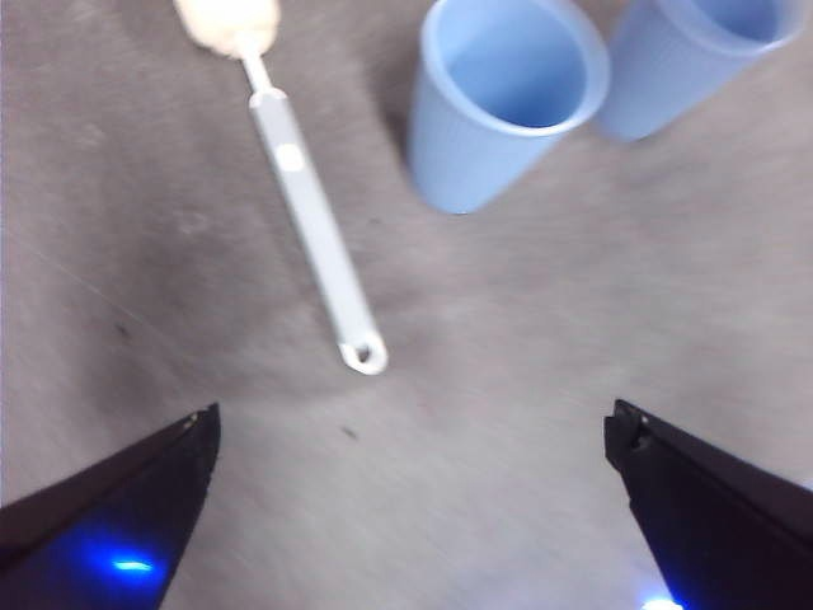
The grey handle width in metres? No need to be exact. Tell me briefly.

Something like 0.02 metres.

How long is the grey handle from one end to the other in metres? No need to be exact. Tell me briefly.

It's 0.17 metres long.

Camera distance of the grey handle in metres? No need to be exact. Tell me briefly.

It's roughly 0.31 metres from the lens.

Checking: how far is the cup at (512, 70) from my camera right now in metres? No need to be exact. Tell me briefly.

Roughly 0.31 metres from the viewpoint.

